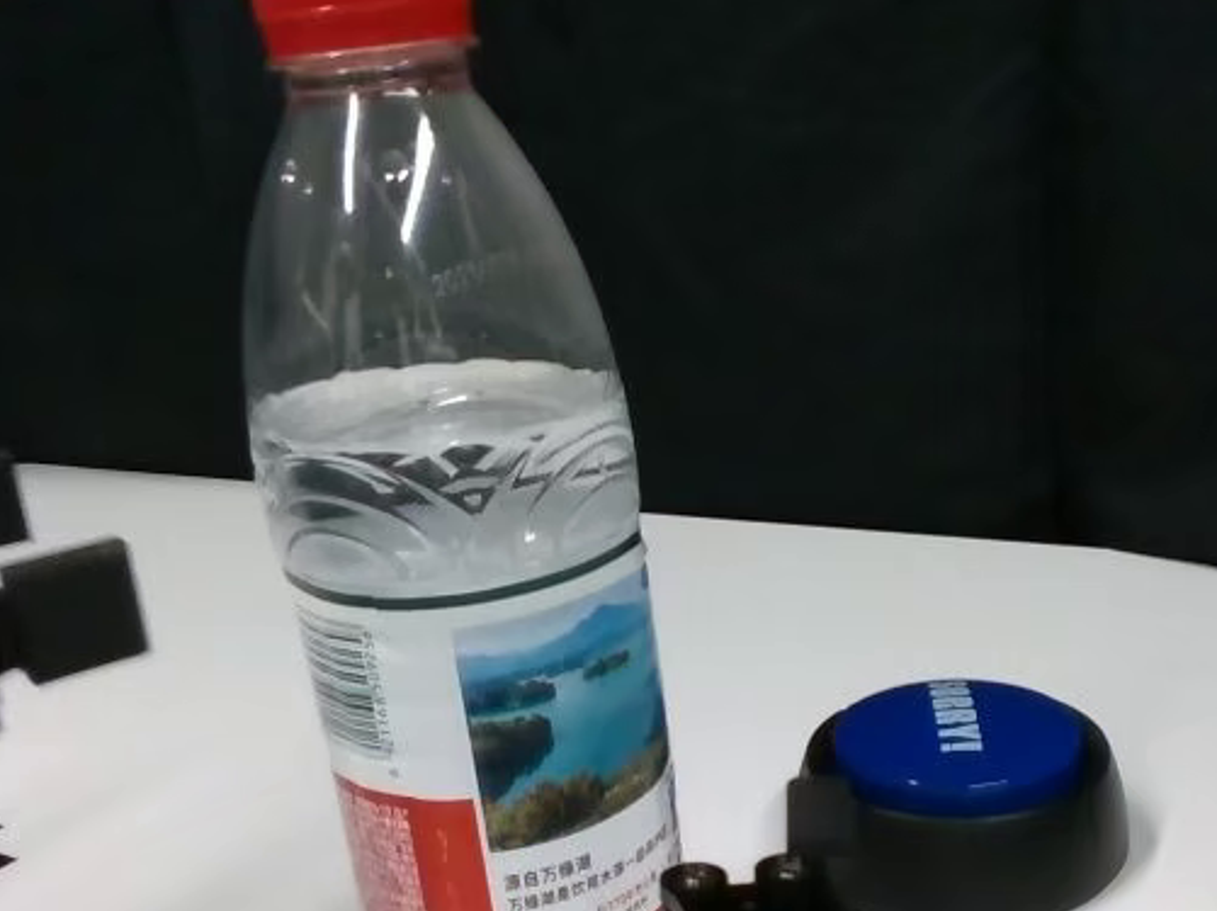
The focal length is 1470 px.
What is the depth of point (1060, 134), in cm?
55.3
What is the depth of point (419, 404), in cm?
22.5
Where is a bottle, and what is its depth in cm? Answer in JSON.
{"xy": [443, 443], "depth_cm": 22.6}
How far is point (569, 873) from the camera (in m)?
0.256
